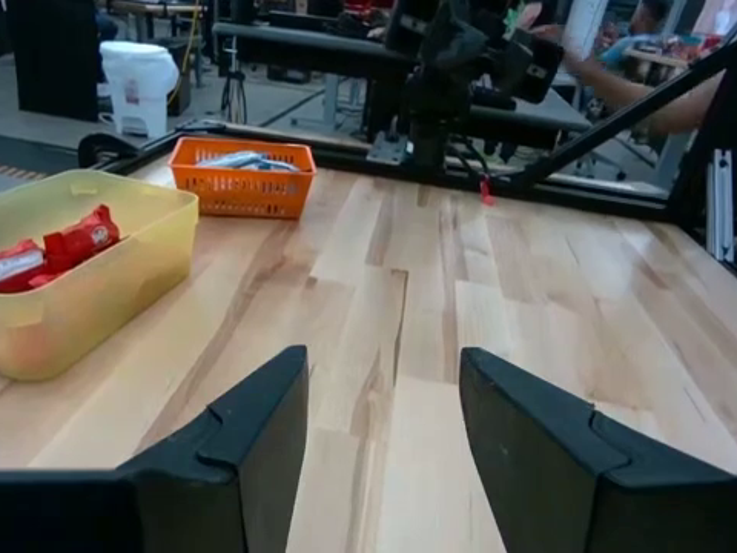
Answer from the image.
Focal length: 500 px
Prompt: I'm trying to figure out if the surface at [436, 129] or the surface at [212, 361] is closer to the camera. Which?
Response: the surface at [212, 361]

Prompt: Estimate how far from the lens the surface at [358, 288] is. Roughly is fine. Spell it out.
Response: four hundred thirty-seven millimetres

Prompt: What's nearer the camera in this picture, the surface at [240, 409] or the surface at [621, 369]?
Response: the surface at [240, 409]

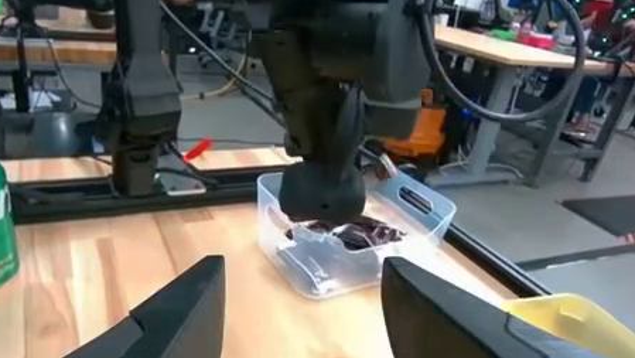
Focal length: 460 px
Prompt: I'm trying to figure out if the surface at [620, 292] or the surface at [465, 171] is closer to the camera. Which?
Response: the surface at [620, 292]

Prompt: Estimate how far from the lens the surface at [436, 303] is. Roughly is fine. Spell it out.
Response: eighty-three millimetres

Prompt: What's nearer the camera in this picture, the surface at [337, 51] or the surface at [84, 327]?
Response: the surface at [337, 51]

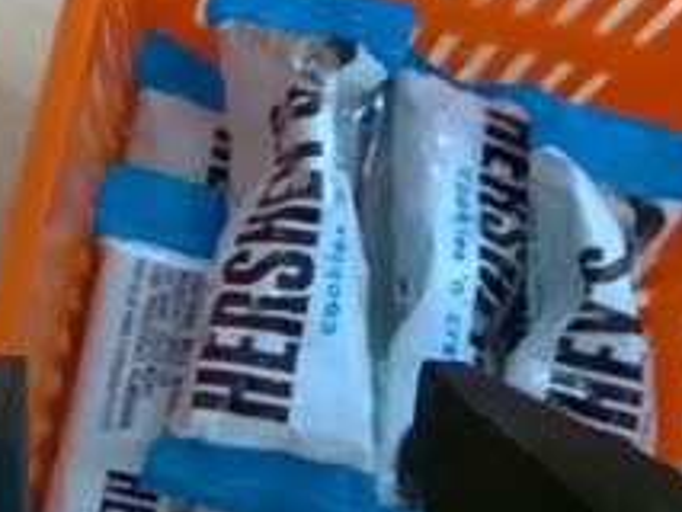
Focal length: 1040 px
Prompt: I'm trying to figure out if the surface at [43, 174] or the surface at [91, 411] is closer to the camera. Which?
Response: the surface at [43, 174]

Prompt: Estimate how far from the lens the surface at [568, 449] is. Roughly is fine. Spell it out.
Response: ninety millimetres

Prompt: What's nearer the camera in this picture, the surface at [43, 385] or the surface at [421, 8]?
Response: the surface at [43, 385]

